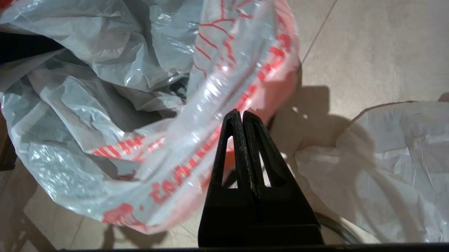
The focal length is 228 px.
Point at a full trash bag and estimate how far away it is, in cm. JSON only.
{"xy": [393, 158], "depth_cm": 28.3}
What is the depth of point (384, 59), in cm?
37.7
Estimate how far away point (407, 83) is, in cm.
36.7
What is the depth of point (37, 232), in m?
0.630
